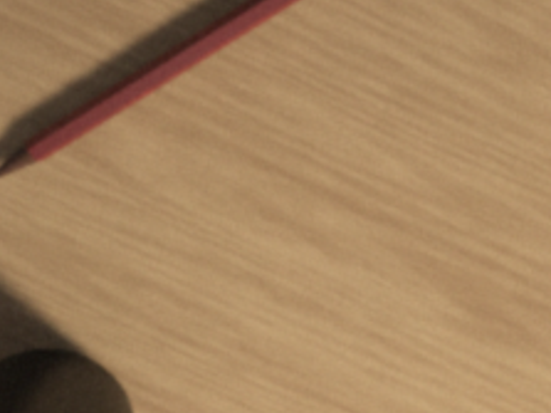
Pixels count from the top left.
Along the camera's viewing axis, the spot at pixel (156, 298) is 0.290 m out.
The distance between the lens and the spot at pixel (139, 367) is 0.299 m.
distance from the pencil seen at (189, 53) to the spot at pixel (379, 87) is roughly 0.063 m
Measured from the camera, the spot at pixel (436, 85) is 0.277 m away.
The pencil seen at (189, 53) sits 0.253 m from the camera.
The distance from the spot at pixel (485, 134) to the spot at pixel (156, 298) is 0.120 m.
